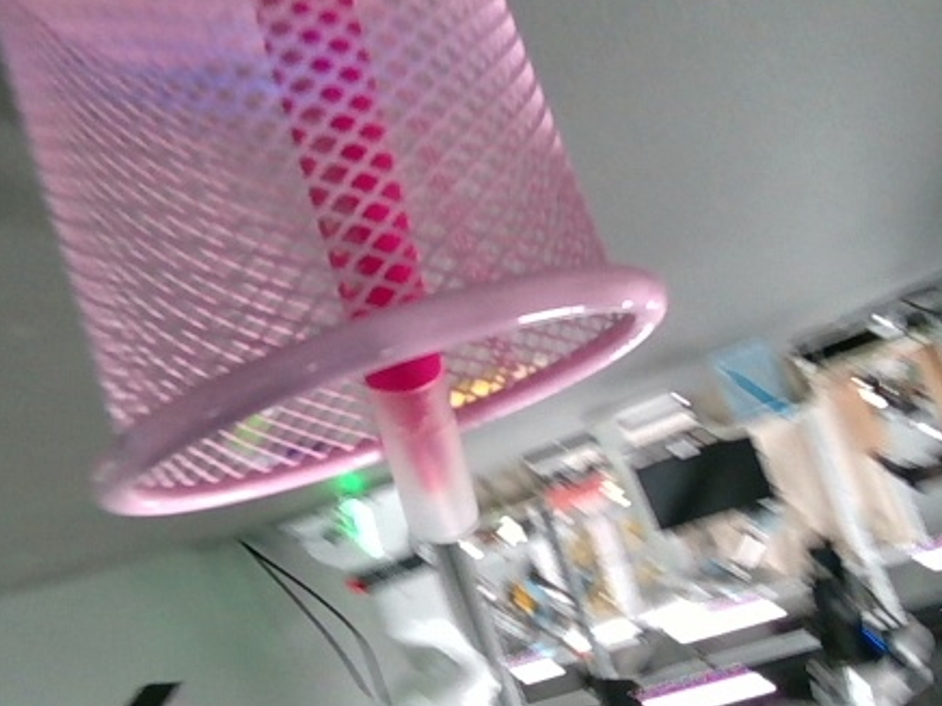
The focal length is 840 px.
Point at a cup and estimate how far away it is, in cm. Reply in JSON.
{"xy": [180, 227], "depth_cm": 9.9}
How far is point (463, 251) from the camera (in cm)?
9.8
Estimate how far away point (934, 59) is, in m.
0.328
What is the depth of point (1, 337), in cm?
27.4
